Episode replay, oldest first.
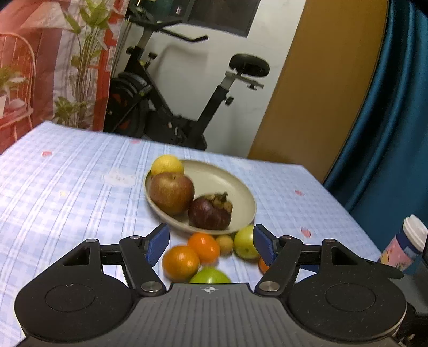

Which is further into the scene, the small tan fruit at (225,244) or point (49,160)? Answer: I'd go with point (49,160).
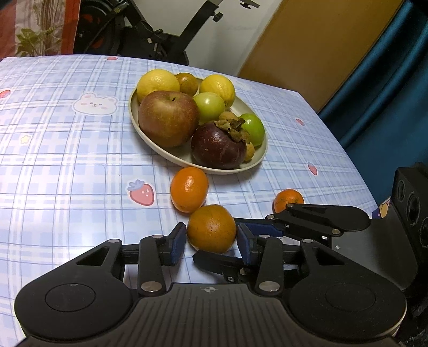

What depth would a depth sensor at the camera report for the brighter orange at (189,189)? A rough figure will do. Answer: I'd estimate 169 mm.
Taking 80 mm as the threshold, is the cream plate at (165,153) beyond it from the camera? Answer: Yes
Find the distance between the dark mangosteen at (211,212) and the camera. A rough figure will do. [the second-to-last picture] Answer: Close to 252 mm.
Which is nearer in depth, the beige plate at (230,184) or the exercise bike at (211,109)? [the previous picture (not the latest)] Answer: The nearer one is the beige plate.
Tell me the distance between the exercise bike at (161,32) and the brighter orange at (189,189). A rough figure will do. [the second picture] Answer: They're about 772 mm apart.
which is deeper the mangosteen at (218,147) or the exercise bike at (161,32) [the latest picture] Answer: The exercise bike is the farther one.
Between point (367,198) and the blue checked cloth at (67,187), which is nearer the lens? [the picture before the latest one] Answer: The blue checked cloth at (67,187), it seems.
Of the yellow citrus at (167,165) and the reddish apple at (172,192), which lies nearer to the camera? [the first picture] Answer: The reddish apple is in front.
